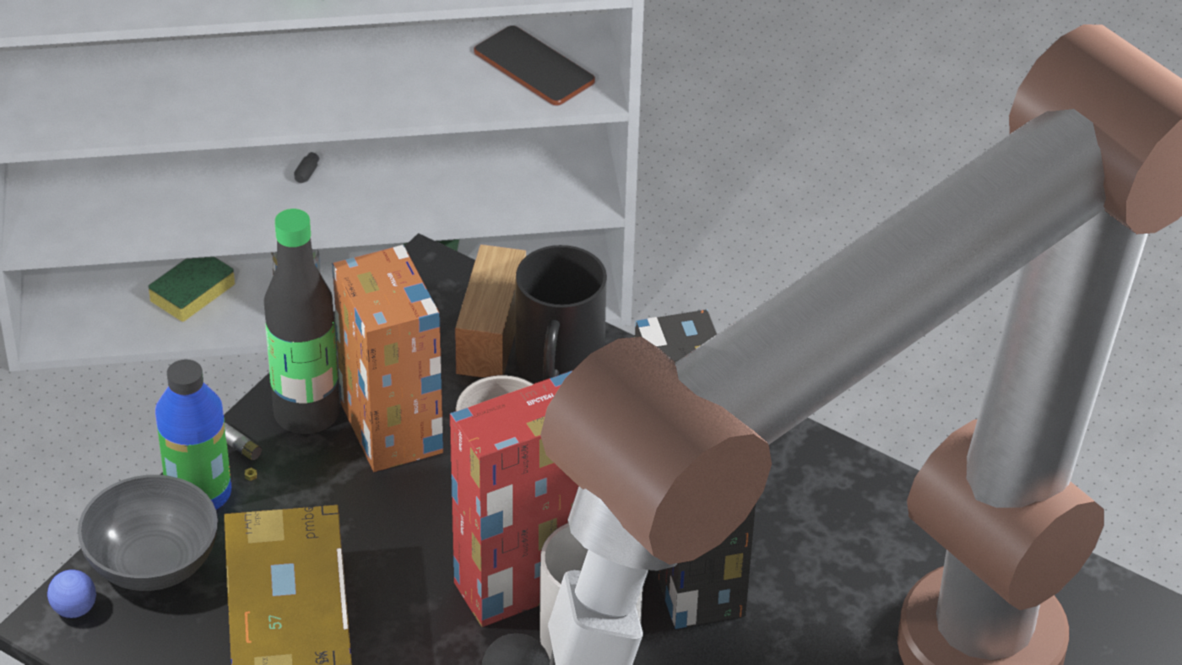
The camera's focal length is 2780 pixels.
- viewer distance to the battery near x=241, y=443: 8 ft.
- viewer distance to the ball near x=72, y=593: 8 ft.
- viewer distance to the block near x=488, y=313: 8 ft.
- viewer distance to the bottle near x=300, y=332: 8 ft.
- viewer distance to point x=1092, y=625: 8 ft.
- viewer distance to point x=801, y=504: 8 ft.
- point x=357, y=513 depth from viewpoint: 8 ft.
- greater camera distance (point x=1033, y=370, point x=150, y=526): Point x=150, y=526.
